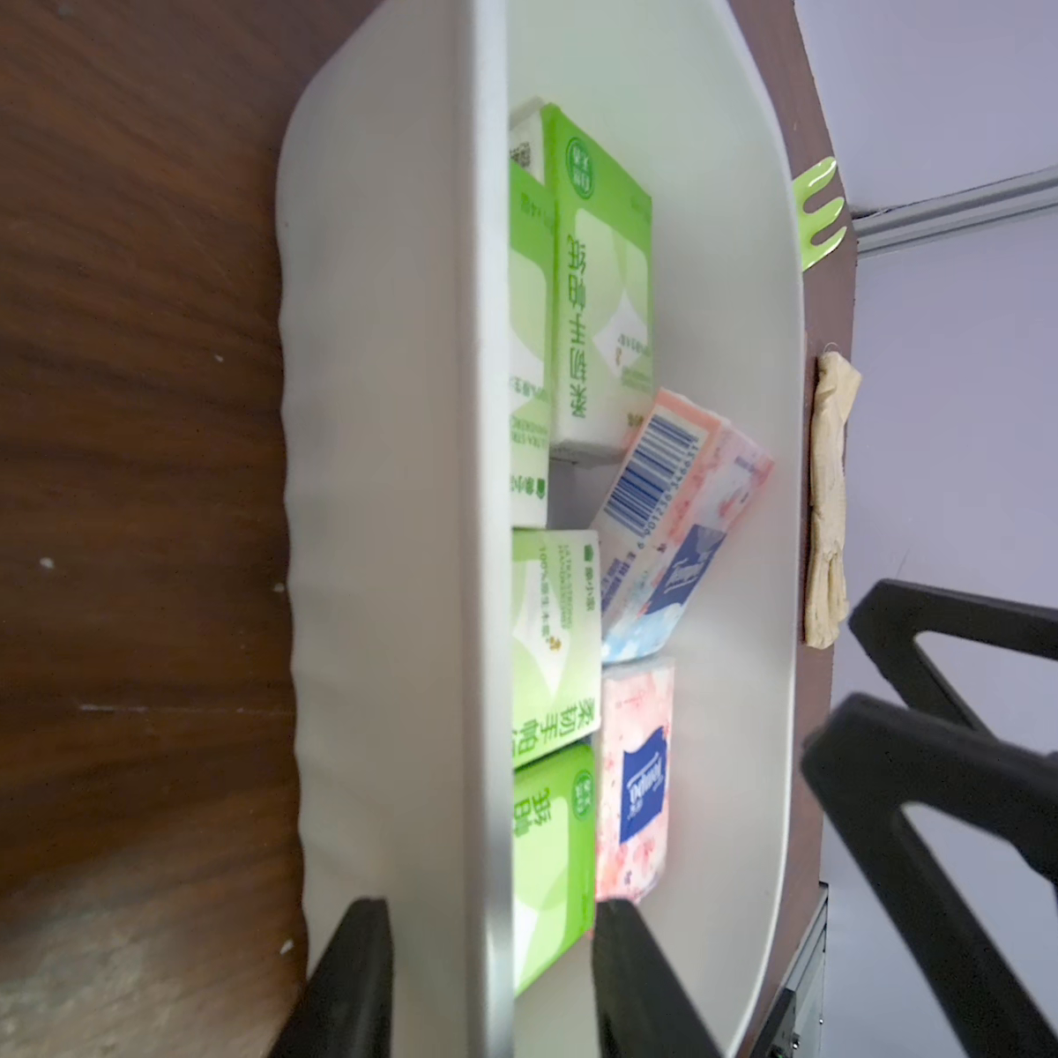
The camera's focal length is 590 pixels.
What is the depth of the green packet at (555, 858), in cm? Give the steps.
True size ≈ 4.9 cm
Edge pixels: (555, 753), (555, 962)
Size in the image = 962 − 753 = 209 px
Depth = focal length × true size ÷ size in the image = 590 × 4.9 ÷ 209 = 13.8 cm
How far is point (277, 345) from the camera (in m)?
0.120
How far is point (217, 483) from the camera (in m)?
0.112
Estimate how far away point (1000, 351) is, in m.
0.628
